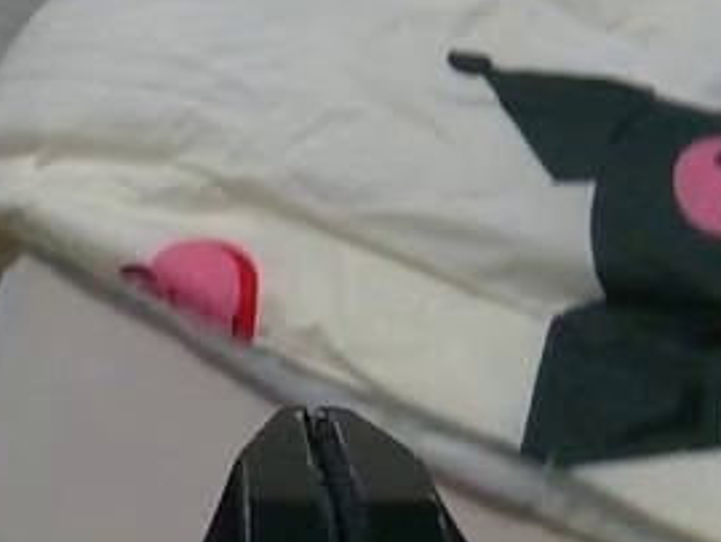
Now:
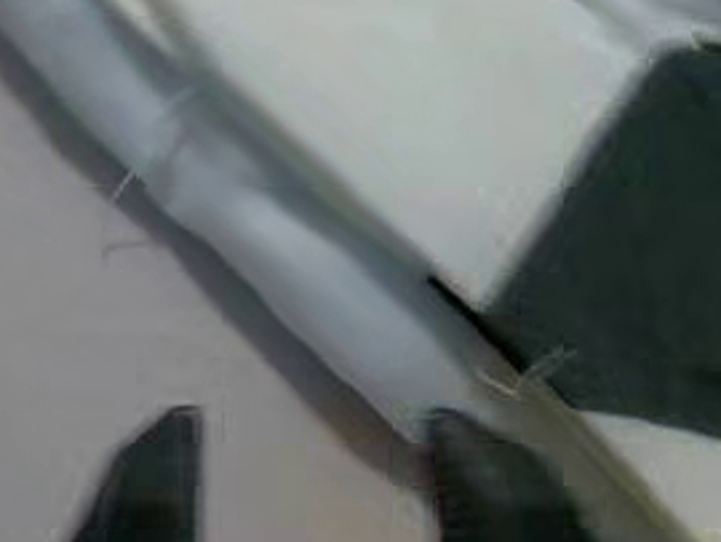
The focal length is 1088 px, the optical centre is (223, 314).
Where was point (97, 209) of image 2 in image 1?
hidden
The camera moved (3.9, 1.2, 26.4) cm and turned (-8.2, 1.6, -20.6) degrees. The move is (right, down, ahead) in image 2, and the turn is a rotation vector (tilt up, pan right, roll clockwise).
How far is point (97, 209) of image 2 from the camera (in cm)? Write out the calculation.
Match in image 1: hidden, so can't triangulate
Depth ≈ 16.1 cm
